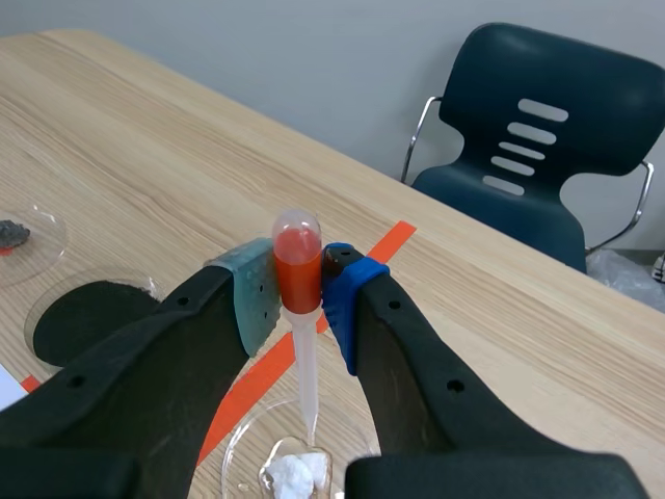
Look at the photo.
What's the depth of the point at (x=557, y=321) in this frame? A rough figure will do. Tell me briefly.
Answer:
36 centimeters from the camera.
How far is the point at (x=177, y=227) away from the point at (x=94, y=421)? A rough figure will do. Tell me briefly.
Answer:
Estimated: 34 centimeters.
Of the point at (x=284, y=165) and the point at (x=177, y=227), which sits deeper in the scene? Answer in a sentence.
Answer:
The point at (x=284, y=165) is further.
